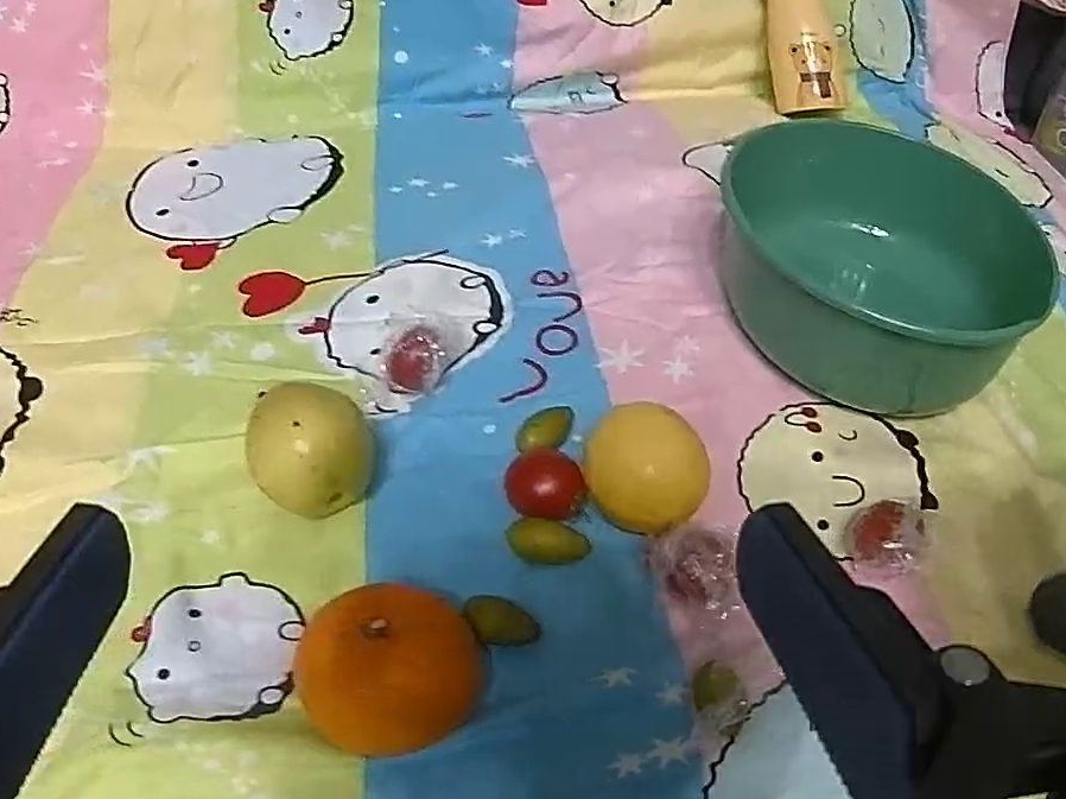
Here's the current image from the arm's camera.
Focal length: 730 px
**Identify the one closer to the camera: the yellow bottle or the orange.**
The orange, it seems.

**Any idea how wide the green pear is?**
5.5 centimetres wide.

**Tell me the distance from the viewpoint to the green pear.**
Maybe 28.8 centimetres.

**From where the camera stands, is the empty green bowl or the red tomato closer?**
Should be the red tomato.

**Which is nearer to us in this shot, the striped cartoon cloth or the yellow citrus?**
It's the yellow citrus.

